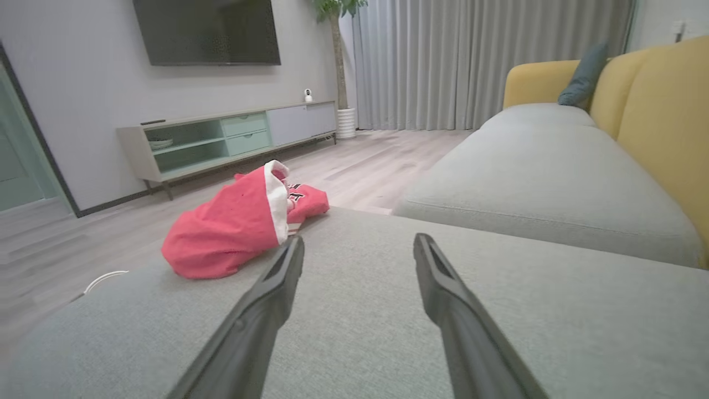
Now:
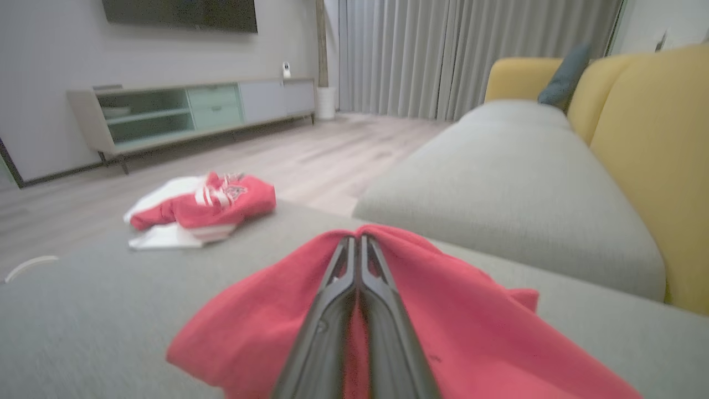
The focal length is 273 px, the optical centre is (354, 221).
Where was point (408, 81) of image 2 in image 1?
[424, 95]
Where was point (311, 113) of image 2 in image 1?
[333, 133]
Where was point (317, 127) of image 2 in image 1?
[339, 146]
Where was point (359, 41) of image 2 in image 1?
[374, 62]
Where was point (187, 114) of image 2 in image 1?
[222, 142]
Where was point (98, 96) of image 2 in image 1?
[146, 131]
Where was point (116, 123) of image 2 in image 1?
[161, 153]
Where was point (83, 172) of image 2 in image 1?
[132, 200]
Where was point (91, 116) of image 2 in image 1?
[139, 148]
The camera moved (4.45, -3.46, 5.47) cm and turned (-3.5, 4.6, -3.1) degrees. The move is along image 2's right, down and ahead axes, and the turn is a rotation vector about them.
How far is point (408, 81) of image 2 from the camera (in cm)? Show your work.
Same point in image 1: (424, 95)
Lens distortion: small
Without the rotation = (424, 95) rotated by (3.5, -4.6, 3.1) degrees = (410, 80)
Shift in x = 410 - 408 = 2 px, too small to triangulate
Depth: about 352.4 cm
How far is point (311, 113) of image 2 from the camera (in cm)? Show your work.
Same point in image 1: (333, 133)
Lens distortion: small
Without the rotation = (333, 133) rotated by (3.5, -4.6, 3.1) degrees = (315, 112)
Shift in x = 315 - 311 = 4 px, too small to triangulate
Depth: about 315.7 cm
